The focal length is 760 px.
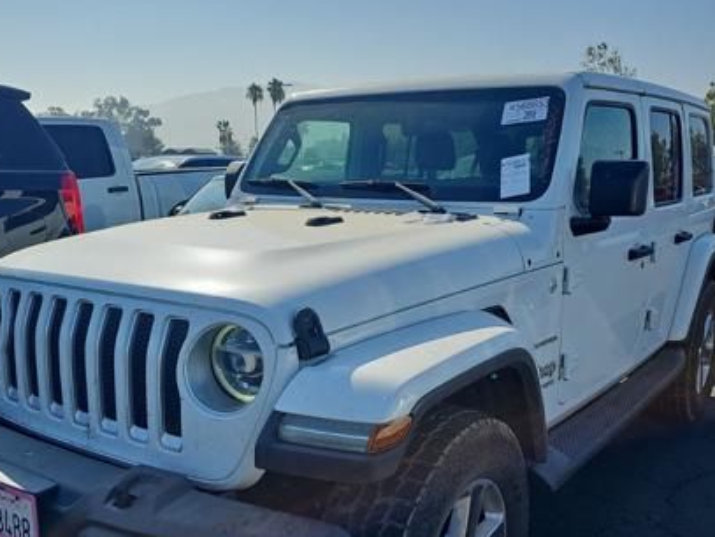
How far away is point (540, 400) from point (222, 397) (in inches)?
45.4

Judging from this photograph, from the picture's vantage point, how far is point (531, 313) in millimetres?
2909

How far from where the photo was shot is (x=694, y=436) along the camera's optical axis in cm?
472

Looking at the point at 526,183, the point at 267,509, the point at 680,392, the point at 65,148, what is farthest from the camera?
the point at 65,148

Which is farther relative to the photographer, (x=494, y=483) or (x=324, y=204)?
(x=324, y=204)

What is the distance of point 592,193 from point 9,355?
2219 mm

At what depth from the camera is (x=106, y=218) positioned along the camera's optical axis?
761 cm

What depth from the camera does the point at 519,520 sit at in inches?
98.1

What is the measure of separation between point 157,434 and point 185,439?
9 centimetres

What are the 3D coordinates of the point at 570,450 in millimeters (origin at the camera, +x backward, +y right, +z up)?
(-3052, 860, -736)

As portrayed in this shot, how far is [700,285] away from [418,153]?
225cm

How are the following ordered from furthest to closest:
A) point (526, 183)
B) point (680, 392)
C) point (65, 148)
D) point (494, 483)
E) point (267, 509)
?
point (65, 148) → point (680, 392) → point (526, 183) → point (494, 483) → point (267, 509)

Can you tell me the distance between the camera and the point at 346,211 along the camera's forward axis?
3.25 metres

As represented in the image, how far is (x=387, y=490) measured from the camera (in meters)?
1.97

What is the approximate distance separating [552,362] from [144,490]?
5.90ft

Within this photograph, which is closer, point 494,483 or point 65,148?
point 494,483

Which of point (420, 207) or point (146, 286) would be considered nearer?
point (146, 286)

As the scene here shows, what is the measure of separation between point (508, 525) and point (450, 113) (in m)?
1.78

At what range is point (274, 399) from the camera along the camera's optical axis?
6.24ft

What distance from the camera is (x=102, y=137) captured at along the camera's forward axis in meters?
7.82

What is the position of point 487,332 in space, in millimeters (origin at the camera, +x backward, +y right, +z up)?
(-2326, 397, -197)

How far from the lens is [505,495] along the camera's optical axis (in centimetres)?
240

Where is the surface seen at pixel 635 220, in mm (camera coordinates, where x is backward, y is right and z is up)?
(-3760, 1348, 230)
